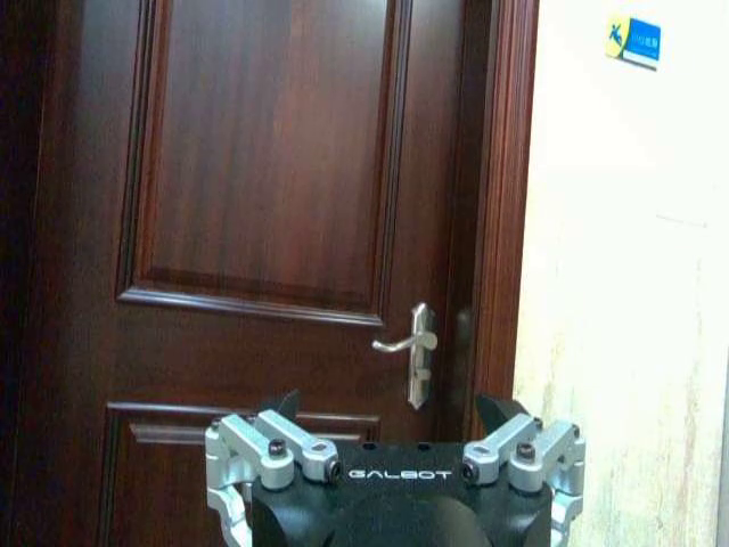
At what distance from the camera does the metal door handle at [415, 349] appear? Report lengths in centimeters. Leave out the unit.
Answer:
65.9
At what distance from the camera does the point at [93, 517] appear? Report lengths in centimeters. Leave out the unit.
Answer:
58.6
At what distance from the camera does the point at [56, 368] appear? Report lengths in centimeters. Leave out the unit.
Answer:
57.5
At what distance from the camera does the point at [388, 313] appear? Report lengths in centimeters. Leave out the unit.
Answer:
66.7
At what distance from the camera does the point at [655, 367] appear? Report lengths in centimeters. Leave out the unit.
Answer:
66.0
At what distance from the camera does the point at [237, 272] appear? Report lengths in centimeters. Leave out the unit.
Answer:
62.4
